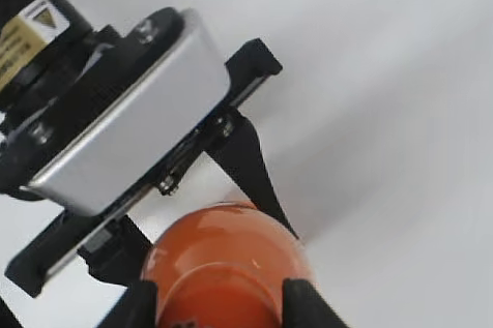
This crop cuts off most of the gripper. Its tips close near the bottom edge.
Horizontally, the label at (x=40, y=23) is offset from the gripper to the left.
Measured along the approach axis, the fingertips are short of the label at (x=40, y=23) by 0.112 m.
